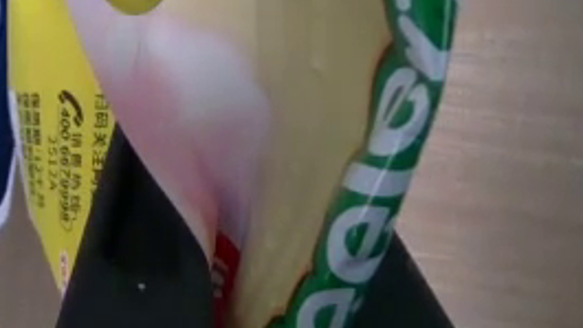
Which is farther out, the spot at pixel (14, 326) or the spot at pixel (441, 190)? The spot at pixel (441, 190), I'd say.
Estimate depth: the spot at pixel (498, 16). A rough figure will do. That's 40 cm.
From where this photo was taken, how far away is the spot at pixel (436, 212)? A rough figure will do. I'd estimate 40 cm.
